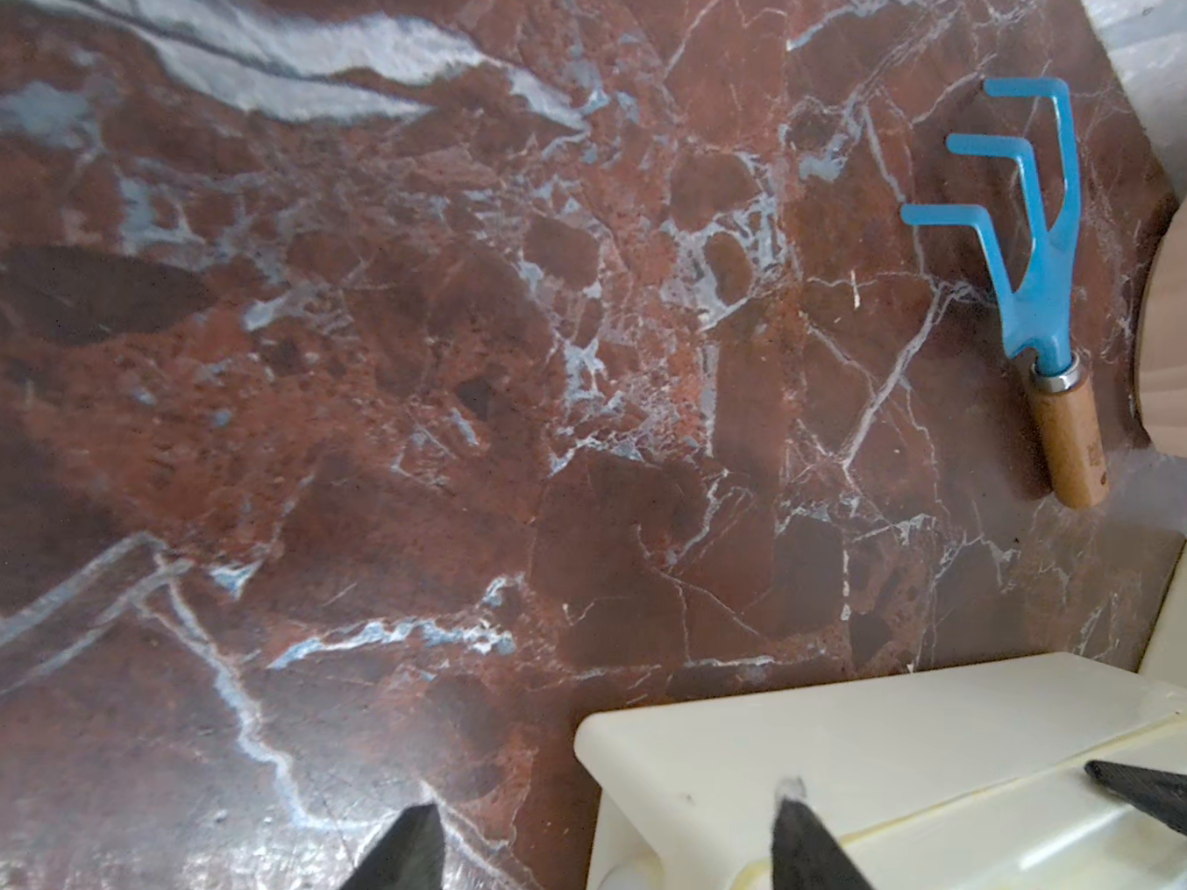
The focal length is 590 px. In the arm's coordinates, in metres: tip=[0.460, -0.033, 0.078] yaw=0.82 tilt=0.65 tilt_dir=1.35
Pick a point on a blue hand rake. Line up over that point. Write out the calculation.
Blue hand rake: pixel (1042, 252)
Where the gripper would land: (466, 682)
Gap right in the image: about 0.224 m
Gap up in the image: about 0.117 m
Image right, in the arm's axes = (cos(yaw), sin(yaw)) = (cos(0.82), sin(0.82)) = (0.682, 0.731)
Image up, in the arm's axes = (-sin(yaw), cos(yaw)) = (-0.731, 0.682)
Move = gap right * image right + gap up * image up = 0.224 * (0.682, 0.731) + 0.117 * (-0.731, 0.682) = (0.067, 0.244) m
Goal = tip + move = (0.460, -0.033) + (0.067, 0.244) = (0.527, 0.211) m
Distance to move = sqrt(0.067^2 + 0.244^2) = 0.253 m
Lined up before the move (within 0.02 m)? 0.253 >= 0.02, so no
